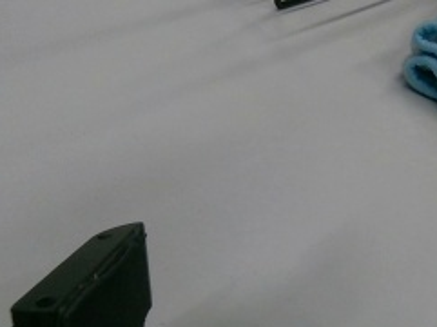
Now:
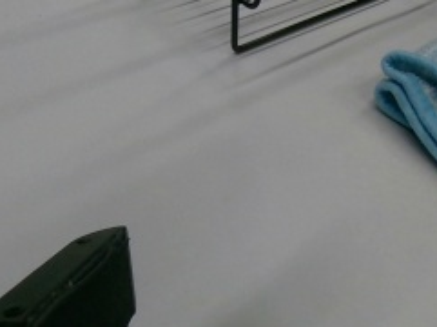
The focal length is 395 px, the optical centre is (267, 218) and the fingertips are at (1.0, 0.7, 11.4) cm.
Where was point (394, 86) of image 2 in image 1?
[430, 59]
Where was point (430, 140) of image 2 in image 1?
out of view
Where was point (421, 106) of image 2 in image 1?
out of view
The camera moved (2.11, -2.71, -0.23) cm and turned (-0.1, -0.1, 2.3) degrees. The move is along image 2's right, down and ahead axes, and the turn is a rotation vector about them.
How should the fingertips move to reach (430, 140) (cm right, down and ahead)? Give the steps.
Same point in image 1: out of view, so can't triangulate
Depth by eye ≈ 20.3 cm
Right of the camera = (x - centre x) * depth / focal length = (430 - 267) * 20.3 / 395 = 8.4 cm
Down from the camera = (y - centre y) * depth / focal length = (140 - 218) * 20.3 / 395 = -4.0 cm
From the fingertips = (right, down, depth) - fingertips = (8.4, -4.0, 20.3) - (1.0, 0.7, 11.4) = (7.4, -4.7, 8.9) cm
Between the fingers? no
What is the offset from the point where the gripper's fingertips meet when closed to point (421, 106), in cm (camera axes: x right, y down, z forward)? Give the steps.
Same point in image 1: out of view, so can't triangulate
Depth by eye ≈ 20.3 cm
Right of the camera = (x - centre x) * depth / focal length = (421 - 267) * 20.3 / 395 = 7.9 cm
Down from the camera = (y - centre y) * depth / focal length = (106 - 218) * 20.3 / 395 = -5.8 cm
From the fingertips = (right, down, depth) - fingertips = (7.9, -5.8, 20.3) - (1.0, 0.7, 11.4) = (6.9, -6.5, 8.9) cm
Between the fingers? no
